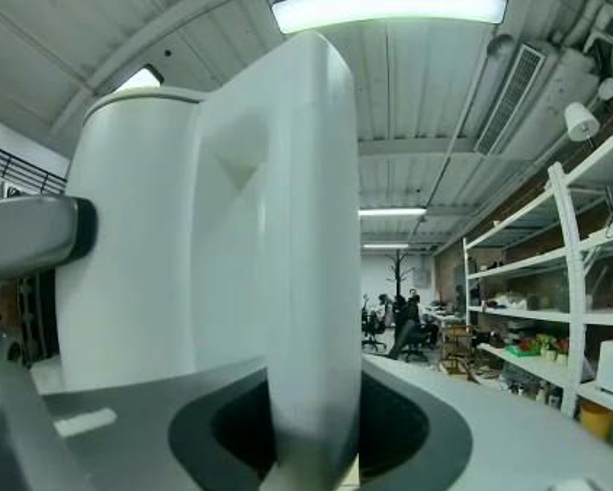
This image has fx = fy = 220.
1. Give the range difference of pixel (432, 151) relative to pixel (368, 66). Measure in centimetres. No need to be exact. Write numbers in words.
sixty-three centimetres
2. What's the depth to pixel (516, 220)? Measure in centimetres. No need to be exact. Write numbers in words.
one hundred fifty-one centimetres
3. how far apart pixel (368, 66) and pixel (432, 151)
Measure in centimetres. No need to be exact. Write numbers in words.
one hundred seventeen centimetres
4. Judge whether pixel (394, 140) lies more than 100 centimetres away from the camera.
yes
